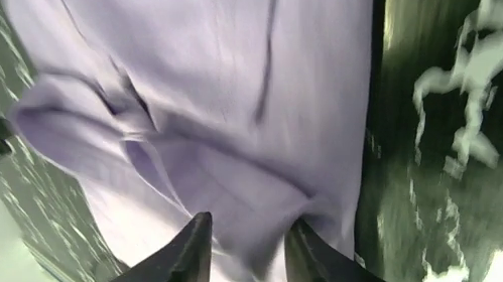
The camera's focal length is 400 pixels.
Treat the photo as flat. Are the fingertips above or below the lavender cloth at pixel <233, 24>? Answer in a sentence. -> The fingertips appear below the lavender cloth at pixel <233, 24> in the photo.
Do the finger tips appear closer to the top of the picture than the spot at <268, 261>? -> Yes.
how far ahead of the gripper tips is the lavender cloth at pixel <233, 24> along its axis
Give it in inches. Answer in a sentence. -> Measured along the approach axis, the fingertips are short of the lavender cloth at pixel <233, 24> by 1.9 inches.
